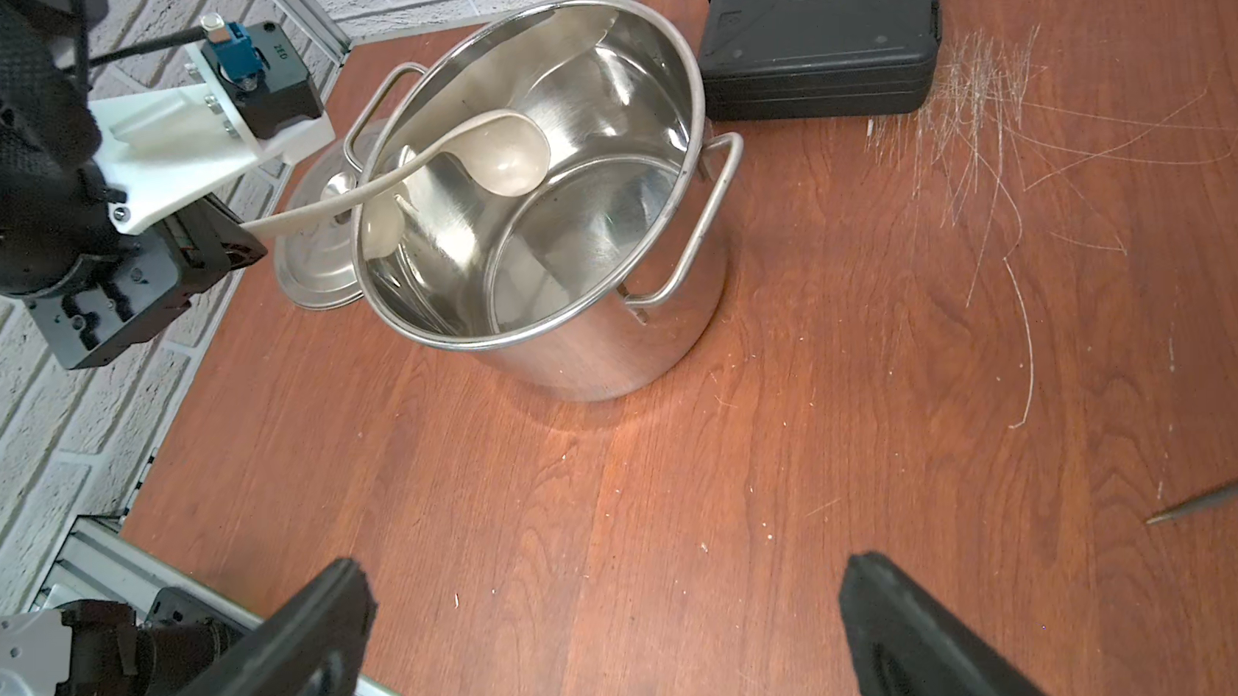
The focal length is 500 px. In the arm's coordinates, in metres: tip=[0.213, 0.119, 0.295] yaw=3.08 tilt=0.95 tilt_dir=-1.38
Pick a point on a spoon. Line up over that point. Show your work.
Spoon: pixel (507, 161)
Going straight down, the gripper lands at: (748, 567)
Gap right in the image ≈ -0.175 m
Gap up in the image ≈ 0.308 m
Image right, in the arm's axes = (cos(yaw), sin(yaw)) = (cos(3.08), sin(3.08)) = (-0.998, 0.062)
Image up, in the arm's axes = (-sin(yaw), cos(yaw)) = (-0.062, -0.998)
Move = gap right × image right + gap up × image up = -0.175 × (-0.998, 0.062) + 0.308 × (-0.062, -0.998) = (0.156, -0.318) m
Goal = tip + move = (0.213, 0.119) + (0.156, -0.318) = (0.369, -0.199) m
Length of the move = √(0.156² + (-0.318)²) = 0.354 m
Lined up to begin with (within 0.02 m)? 0.354 ≥ 0.02, so no
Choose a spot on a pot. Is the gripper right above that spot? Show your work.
Pot: pixel (578, 360)
Going straight down, the gripper lands at: (748, 567)
Gap right in the image ≈ -0.087 m
Gap up in the image ≈ 0.112 m
Image right, in the arm's axes = (cos(yaw), sin(yaw)) = (cos(3.08), sin(3.08)) = (-0.998, 0.062)
Image up, in the arm's axes = (-sin(yaw), cos(yaw)) = (-0.062, -0.998)
Move = gap right × image right + gap up × image up = -0.087 × (-0.998, 0.062) + 0.112 × (-0.062, -0.998) = (0.080, -0.117) m
Goal = tip + move = (0.213, 0.119) + (0.080, -0.117) = (0.293, 0.002) m
Length of the move = √(0.080² + (-0.117)²) = 0.142 m
Lined up (within 0.02 m)? 0.142 ≥ 0.02, so no
